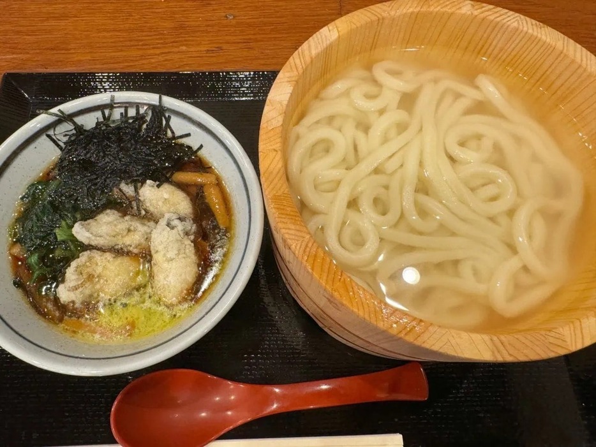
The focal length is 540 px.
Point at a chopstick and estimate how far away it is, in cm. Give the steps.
Location: (316, 442)
Opposite edges: (209, 444), (402, 440)
Size in the image = √((402 − 209)² + (444 − 440)²) = 193 px
Actual size ≈ 10.6 cm
Depth = focal length × actual size / size in the image = 540 × 10.6 / 193 = 29.7 cm
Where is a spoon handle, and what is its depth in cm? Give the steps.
Location: (353, 390)
Opposite edges: (272, 402), (425, 380)
Size in the image = √((425 − 272)² + (402 − 380)²) = 155 px
Actual size ≈ 8.7 cm
Depth = focal length × actual size / size in the image = 540 × 8.7 / 155 = 30.3 cm
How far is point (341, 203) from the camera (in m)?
0.285
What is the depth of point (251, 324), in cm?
32.7
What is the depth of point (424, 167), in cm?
30.1
